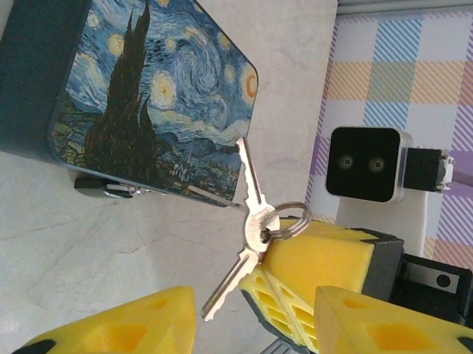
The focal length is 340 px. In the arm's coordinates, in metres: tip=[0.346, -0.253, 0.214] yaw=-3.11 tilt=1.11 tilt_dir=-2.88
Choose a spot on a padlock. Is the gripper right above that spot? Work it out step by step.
Padlock: at (111, 190)
Going straight down, the gripper lands: left of the image
Offset right in the image ~ 0.088 m
Offset up in the image ~ -0.013 m
Image right, in the arm's axes = (cos(yaw), sin(yaw)) = (cos(-3.11), sin(-3.11)) = (-1.000, -0.032)
Image up, in the arm's axes = (-sin(yaw), cos(yaw)) = (0.032, -1.000)
Move = offset right * image right + offset up * image up = 0.088 * (-1.000, -0.032) + (-0.013) * (0.032, -1.000) = (-0.088, 0.010) m
Goal = tip + move = (0.346, -0.253) + (-0.088, 0.010) = (0.258, -0.243) m
Length of the move = sqrt((-0.088)**2 + 0.010**2) = 0.089 m
Lined up (within 0.02 m)? 0.089 >= 0.02, so no
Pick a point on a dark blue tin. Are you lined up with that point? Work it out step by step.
Dark blue tin: at (152, 97)
Going straight down, the gripper lands: left of the image
Offset right in the image ~ 0.084 m
Offset up in the image ~ 0.052 m
Image right, in the arm's axes = (cos(yaw), sin(yaw)) = (cos(-3.11), sin(-3.11)) = (-1.000, -0.032)
Image up, in the arm's axes = (-sin(yaw), cos(yaw)) = (0.032, -1.000)
Move = offset right * image right + offset up * image up = 0.084 * (-1.000, -0.032) + 0.052 * (0.032, -1.000) = (-0.082, -0.055) m
Goal = tip + move = (0.346, -0.253) + (-0.082, -0.055) = (0.264, -0.308) m
Length of the move = sqrt((-0.082)**2 + (-0.055)**2) = 0.099 m
Lined up (within 0.02 m)? 0.099 >= 0.02, so no
